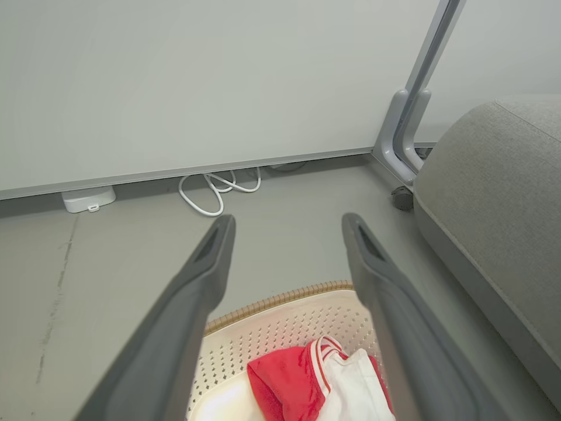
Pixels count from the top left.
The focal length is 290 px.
Distance of the clothing at [285, 379] from the lens? Reply in plain English.
Answer:
The camera is 368 mm from the clothing at [285, 379].
Which of the small white box at [89, 199] and the basket at [285, 299] is at the greater distance from the camera? Reply in plain English.
Answer:
The small white box, by depth.
Tell me by how much pixel [430, 264] is farther from the camera than pixel [107, 352]. Reply in plain English.
Answer:
Something like 177 mm.
Give me the range from the camera to pixel [156, 131]. Reply in plain English.
Answer:
I'd say 537 mm.
distance camera pixel [329, 340]
Reply in plain English.
Answer:
432 mm or so.
Estimate the real-world distance between the clothing at [285, 379] and the small white box at [89, 199]. Reply in plain English.
Answer:
Looks like 516 mm.
